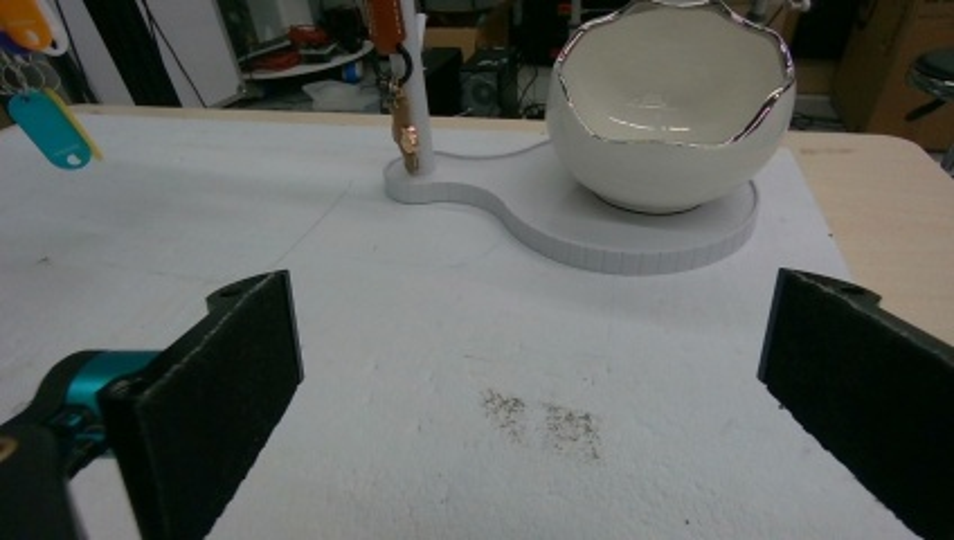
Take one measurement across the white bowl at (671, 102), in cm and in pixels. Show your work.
Physical size: about 12.3 cm
Opposite edges: (547, 106), (790, 106)
Apparent size = 790 - 547 = 243 px
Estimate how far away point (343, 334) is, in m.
0.25
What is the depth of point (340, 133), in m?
0.47
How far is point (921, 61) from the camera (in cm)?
103.8
